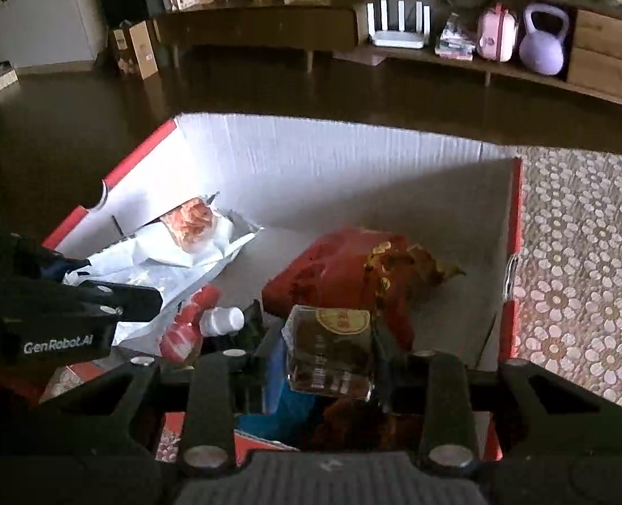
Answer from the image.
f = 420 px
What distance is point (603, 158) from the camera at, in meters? 0.405 m
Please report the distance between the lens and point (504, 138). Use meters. 1.292 m
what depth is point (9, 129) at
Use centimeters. 206.7 cm
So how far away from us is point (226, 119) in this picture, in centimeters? 32.2 cm
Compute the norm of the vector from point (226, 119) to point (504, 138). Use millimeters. 1246 mm
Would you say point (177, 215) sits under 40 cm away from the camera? Yes
